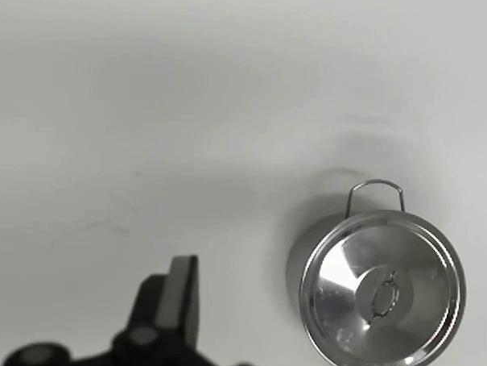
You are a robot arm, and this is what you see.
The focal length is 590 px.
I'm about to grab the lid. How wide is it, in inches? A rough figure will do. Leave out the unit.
4

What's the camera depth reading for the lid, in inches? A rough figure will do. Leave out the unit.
14

